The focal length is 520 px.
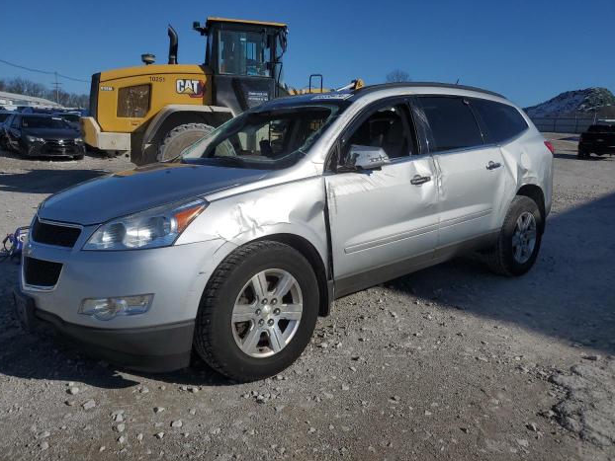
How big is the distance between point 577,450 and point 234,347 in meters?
1.78

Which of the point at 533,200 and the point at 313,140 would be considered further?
the point at 533,200

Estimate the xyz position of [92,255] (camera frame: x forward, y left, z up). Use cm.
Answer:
(265, 110, -13)

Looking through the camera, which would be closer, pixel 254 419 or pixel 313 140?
pixel 254 419

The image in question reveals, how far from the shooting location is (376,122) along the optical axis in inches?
157

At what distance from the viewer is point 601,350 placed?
3.54 metres

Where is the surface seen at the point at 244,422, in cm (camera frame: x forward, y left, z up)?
(268, 32, -100)

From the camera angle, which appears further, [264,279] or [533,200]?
[533,200]

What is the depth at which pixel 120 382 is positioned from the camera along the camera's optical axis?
3081 millimetres

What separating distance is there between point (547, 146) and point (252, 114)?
10.0 ft

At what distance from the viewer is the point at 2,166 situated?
1566 centimetres

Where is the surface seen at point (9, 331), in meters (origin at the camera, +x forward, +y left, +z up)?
(3.68, 2.11, -0.72)

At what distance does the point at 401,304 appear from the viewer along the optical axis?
4.38 meters

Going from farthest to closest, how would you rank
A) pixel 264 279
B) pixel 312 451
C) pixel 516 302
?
pixel 516 302
pixel 264 279
pixel 312 451

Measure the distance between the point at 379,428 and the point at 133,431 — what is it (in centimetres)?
123

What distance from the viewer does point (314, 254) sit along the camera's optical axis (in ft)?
10.7

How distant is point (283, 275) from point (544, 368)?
1.75m

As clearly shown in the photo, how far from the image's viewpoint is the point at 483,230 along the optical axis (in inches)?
179

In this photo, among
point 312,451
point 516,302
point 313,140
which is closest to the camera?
point 312,451

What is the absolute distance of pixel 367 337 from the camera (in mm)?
3743

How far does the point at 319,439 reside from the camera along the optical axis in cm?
255

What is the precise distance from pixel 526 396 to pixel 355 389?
967mm

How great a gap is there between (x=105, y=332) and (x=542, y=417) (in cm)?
231
